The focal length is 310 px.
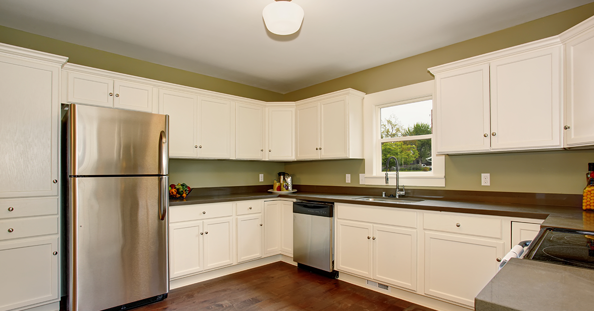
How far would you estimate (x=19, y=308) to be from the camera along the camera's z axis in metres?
2.25

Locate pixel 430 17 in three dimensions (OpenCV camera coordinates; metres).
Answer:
(1.08, -1.12, 2.47)

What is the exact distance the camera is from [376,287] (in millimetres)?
2859

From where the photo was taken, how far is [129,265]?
2.48 meters

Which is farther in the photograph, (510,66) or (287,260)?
(287,260)

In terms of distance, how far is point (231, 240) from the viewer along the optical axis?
333cm

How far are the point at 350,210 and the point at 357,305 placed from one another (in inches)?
33.8

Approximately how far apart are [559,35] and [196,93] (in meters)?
3.21

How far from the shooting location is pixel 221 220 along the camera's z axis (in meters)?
3.26

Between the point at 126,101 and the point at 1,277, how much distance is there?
166 centimetres

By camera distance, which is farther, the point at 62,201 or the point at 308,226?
the point at 308,226

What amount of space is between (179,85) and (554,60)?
3.28m

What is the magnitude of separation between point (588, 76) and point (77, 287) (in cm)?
379

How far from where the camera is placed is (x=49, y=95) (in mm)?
2422

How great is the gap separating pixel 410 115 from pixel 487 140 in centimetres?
100

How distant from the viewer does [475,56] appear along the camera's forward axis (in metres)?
2.62

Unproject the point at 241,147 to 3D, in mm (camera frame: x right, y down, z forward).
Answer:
(-694, -96, 3811)

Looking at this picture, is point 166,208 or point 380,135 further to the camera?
point 380,135

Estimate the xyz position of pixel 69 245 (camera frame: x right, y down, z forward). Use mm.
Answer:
(-1706, 674, 2293)

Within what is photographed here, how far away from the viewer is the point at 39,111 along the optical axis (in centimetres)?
238

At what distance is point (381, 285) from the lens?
2838 millimetres
